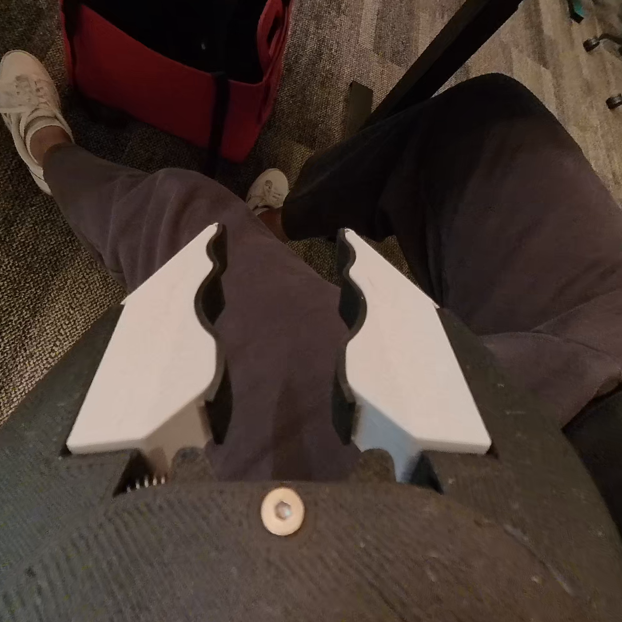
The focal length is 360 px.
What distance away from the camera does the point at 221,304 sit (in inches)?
4.03

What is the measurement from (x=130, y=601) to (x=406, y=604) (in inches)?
1.28

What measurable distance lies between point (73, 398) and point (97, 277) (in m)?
0.719

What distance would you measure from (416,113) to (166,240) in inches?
12.84

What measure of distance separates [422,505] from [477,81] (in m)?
0.474

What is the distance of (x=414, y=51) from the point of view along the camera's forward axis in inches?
49.14

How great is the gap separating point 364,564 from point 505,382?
0.156 ft

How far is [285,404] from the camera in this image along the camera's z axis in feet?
0.729

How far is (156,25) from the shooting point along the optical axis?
59.4 cm

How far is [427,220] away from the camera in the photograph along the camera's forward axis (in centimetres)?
40.5

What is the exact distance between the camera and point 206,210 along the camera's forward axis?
0.317 m

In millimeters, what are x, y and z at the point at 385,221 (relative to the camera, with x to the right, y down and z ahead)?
(96, -120, 458)

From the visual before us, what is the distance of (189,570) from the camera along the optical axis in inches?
1.90

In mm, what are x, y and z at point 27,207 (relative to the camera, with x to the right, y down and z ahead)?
(-553, -205, 642)

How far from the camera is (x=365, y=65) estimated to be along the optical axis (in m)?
1.123

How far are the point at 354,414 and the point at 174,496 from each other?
0.036 metres

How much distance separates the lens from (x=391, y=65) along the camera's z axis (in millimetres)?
1179

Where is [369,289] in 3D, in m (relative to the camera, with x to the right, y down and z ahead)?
(0.016, -0.007, 0.102)
